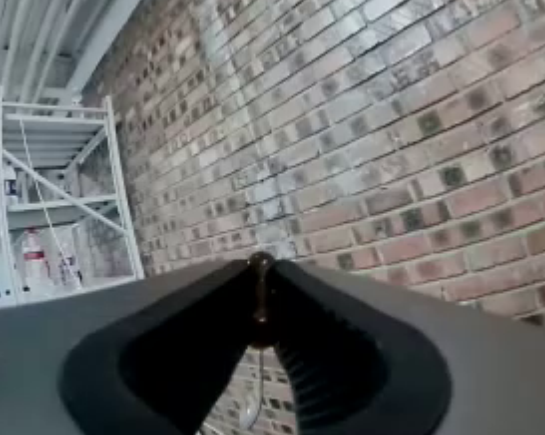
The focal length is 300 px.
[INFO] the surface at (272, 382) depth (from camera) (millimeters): 1082
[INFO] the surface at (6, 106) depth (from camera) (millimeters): 1040
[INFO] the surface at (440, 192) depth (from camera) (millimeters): 610
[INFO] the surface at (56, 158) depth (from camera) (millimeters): 1790
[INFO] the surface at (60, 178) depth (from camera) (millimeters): 1633
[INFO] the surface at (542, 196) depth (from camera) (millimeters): 487
